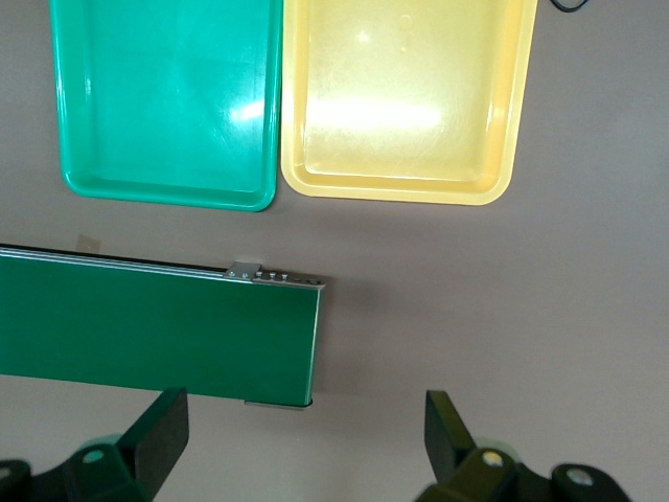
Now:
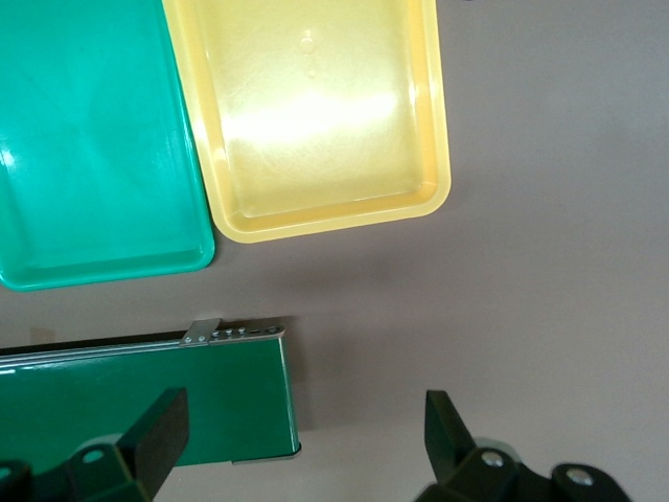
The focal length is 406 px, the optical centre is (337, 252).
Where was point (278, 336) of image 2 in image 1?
[318, 288]
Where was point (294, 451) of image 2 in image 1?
[305, 403]
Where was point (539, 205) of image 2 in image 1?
[586, 221]
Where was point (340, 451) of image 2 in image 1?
[342, 418]
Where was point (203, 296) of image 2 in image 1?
[249, 239]
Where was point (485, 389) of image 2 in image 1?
[494, 388]
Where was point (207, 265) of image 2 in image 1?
[262, 209]
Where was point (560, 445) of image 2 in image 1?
[553, 459]
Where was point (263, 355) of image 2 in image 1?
[300, 303]
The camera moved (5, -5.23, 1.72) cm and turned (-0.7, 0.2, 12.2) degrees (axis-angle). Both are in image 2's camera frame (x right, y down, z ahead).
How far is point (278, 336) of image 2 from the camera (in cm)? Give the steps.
Same point in image 1: (318, 288)
Lens distortion: small
Corrected for the turn = (318, 288) rotated by (0.7, -0.2, -12.2) degrees = (324, 286)
Disparity in y = 286 - 336 = -50 px
Pixels from centre = 286 - 252 = 34 px
Depth = (focal length * move down - pixels from centre * move ahead) / disparity = (406 * (-5.23) - 34 * 1.72) / (-50) = (-2123.38 - 58.48) / (-50) = -2181.86 / (-50) = 43.6 cm
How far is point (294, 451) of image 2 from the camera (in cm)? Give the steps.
Same point in image 1: (305, 403)
Lens distortion: small
Corrected for the turn = (305, 403) rotated by (0.7, -0.2, -12.2) degrees = (336, 401)
Disparity in y = 401 - 451 = -50 px
Pixels from centre = 401 - 252 = 149 px
Depth = (focal length * move down - pixels from centre * move ahead) / disparity = (406 * (-5.23) - 149 * 1.72) / (-50) = (-2123.38 - 256.28) / (-50) = -2379.66 / (-50) = 47.6 cm
